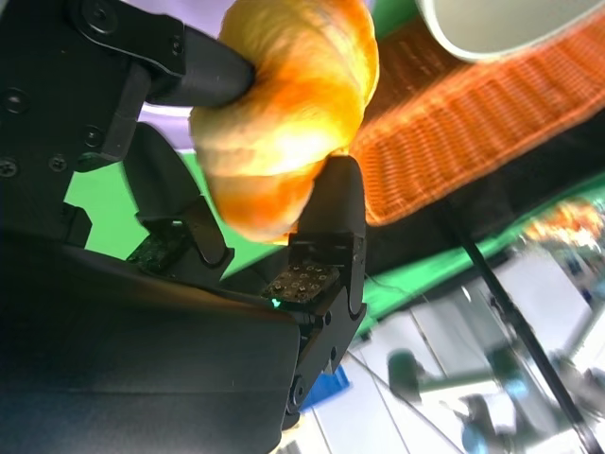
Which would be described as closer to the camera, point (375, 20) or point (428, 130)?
point (375, 20)

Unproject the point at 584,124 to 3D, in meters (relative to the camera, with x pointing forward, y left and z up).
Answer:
(0.817, -0.623, 0.230)

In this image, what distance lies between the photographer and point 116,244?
35.9 centimetres

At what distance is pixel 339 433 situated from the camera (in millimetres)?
1685

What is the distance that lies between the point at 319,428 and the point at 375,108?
178.1 cm

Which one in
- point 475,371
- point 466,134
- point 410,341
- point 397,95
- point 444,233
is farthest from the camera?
point 410,341

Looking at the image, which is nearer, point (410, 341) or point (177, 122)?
point (177, 122)

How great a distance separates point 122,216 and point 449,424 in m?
1.61

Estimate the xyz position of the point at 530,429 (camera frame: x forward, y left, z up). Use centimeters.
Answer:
(128.9, -79.1, -72.4)

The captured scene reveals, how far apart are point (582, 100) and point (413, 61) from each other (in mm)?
236

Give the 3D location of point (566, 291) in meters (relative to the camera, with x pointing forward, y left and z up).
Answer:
(1.696, -1.208, -0.306)

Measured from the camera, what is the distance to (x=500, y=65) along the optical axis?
15.06 inches

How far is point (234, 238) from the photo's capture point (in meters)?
0.46

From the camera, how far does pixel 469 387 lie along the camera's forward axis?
47.28 inches

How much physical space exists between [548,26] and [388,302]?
84.1 centimetres

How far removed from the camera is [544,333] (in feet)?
5.42

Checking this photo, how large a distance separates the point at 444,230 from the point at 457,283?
0.42 meters

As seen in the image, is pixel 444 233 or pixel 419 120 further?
pixel 444 233

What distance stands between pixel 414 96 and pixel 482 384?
123.2 cm

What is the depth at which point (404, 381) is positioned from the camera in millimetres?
1247

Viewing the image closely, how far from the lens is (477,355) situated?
144.6 centimetres

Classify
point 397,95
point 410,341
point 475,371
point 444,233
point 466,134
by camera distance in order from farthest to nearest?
point 410,341 > point 475,371 > point 444,233 > point 466,134 > point 397,95

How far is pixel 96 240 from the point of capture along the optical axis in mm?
340
